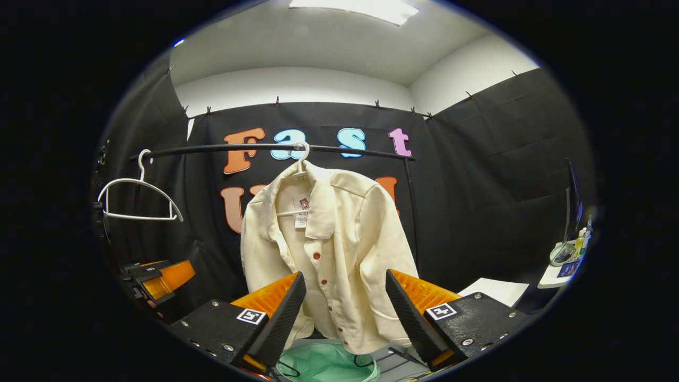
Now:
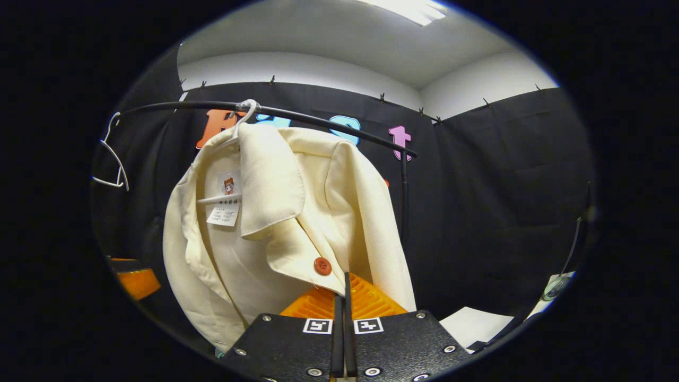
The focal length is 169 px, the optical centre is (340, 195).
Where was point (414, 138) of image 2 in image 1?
[411, 137]
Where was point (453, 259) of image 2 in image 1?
[463, 238]
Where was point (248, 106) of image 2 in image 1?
[303, 147]
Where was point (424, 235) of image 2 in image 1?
[434, 220]
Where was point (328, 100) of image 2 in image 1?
[332, 114]
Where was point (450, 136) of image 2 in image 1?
[442, 128]
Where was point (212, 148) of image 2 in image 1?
[284, 179]
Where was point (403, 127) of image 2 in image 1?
[400, 129]
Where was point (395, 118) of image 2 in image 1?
[392, 121]
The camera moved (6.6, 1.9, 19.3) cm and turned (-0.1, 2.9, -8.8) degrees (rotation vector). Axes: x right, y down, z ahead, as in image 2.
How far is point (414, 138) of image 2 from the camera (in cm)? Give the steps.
Same point in image 1: (411, 137)
Lens distortion: too large to triangulate
Depth by eye ≈ 117.4 cm
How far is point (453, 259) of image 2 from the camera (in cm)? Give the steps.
Same point in image 1: (463, 238)
Lens distortion: too large to triangulate
Depth by eye ≈ 94.6 cm
